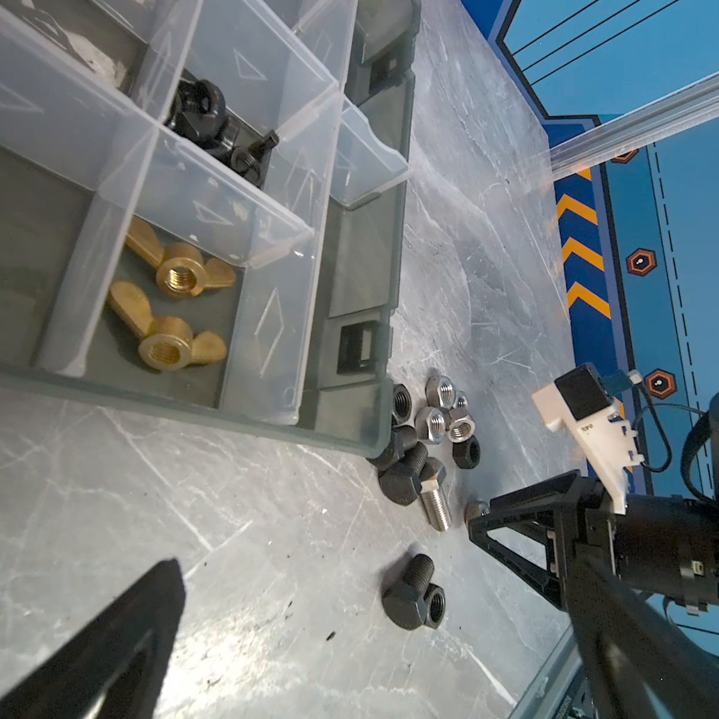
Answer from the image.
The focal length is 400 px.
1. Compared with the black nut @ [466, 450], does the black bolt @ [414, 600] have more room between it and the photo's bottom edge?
no
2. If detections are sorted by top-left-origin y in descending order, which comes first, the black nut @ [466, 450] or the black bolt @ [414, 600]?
the black bolt
